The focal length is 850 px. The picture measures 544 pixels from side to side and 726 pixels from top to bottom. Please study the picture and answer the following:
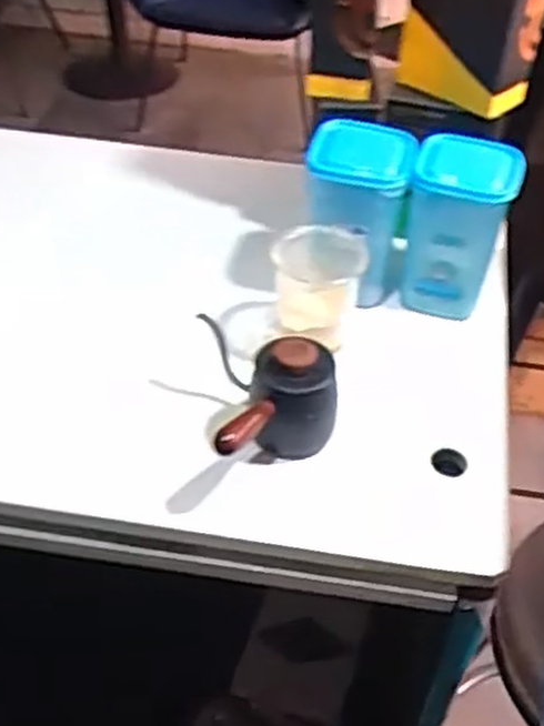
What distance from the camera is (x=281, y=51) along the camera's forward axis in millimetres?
2735

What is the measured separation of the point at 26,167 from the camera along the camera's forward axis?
1.103 m

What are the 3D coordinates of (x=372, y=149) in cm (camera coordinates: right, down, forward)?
(9.5, -19.5, 82.1)

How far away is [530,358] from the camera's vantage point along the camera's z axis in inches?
67.73

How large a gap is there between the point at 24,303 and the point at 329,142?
17.74 inches

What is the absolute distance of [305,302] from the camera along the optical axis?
837 millimetres

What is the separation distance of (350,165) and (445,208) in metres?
0.095

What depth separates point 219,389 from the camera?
2.502ft

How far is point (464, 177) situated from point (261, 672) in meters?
0.649

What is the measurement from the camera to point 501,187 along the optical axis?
0.774 meters

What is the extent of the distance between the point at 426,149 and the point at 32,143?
0.524 meters

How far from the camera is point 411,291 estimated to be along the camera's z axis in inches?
34.14

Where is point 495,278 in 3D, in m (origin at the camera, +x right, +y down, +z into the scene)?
(0.223, -0.082, 0.856)

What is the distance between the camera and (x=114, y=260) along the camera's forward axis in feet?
3.556

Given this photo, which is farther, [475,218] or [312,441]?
[475,218]

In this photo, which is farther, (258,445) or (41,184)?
(41,184)

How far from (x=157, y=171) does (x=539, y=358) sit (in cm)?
96.5

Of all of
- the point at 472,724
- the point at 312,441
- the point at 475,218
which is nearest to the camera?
the point at 312,441

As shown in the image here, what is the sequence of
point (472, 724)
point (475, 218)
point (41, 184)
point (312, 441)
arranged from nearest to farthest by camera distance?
point (312, 441)
point (475, 218)
point (41, 184)
point (472, 724)

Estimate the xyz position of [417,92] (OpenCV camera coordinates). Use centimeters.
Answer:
(14.1, -25.5, 85.3)

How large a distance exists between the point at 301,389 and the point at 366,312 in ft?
0.648

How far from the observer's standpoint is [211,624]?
106.0 centimetres
